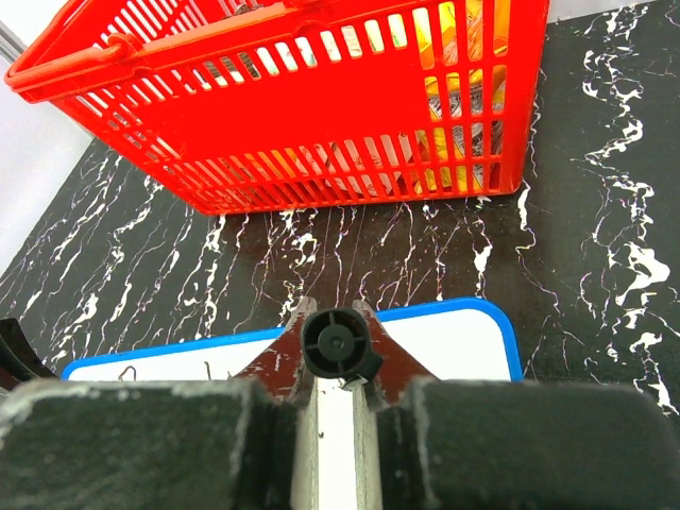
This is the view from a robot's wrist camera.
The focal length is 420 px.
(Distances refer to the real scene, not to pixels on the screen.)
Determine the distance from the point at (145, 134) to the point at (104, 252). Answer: 26.4 cm
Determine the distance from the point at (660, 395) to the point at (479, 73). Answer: 25.3 cm
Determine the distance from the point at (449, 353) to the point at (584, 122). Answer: 33.8 cm
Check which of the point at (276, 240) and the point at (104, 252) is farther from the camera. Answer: the point at (104, 252)
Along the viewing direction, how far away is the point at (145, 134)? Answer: 39.3 cm
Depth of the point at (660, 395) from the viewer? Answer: 27.8 cm
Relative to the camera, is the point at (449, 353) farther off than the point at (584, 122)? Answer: no
